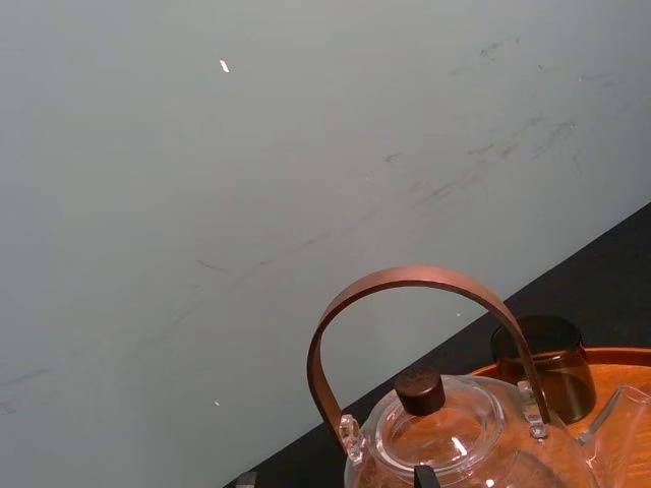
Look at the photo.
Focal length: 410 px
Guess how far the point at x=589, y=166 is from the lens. 54.2 cm or so.
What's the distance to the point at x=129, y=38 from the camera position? 34.5 cm.
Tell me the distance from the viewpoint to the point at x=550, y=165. Close to 51.9 cm.
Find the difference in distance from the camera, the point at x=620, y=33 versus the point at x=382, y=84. 8.7 cm.
